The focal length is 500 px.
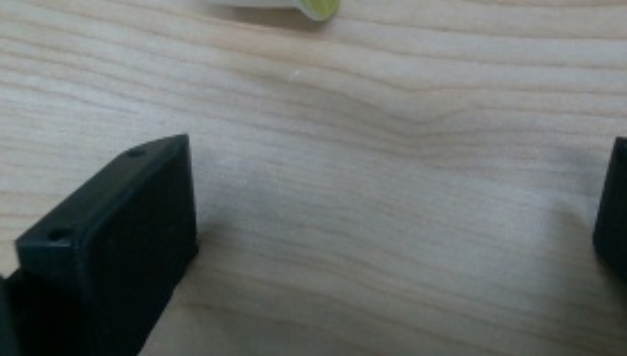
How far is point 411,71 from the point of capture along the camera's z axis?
0.12 meters

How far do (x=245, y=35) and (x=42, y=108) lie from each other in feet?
0.17

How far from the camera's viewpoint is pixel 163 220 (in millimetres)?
78

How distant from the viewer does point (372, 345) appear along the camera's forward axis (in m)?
0.09

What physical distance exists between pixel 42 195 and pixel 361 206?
0.07 meters

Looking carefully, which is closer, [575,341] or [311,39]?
[575,341]

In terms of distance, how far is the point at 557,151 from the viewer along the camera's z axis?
10.6cm

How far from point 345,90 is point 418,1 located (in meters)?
0.03

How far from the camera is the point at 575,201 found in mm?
101

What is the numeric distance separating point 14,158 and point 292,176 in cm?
6.2

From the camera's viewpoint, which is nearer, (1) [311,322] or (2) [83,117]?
(1) [311,322]

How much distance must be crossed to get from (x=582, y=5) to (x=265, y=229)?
99 mm

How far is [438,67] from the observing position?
11.7 cm

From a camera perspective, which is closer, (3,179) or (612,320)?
(612,320)

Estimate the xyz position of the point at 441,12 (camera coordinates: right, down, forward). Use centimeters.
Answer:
(3.3, -4.3, 12.3)

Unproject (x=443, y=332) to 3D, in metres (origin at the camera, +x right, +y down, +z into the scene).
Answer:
(0.025, 0.029, 0.094)

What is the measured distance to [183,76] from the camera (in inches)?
4.73

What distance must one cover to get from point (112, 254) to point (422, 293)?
0.189ft

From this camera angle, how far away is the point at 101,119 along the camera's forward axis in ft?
0.38

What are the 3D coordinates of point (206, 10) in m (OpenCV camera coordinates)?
(-0.028, -0.044, 0.128)

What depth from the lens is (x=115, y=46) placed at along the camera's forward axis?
0.411 ft
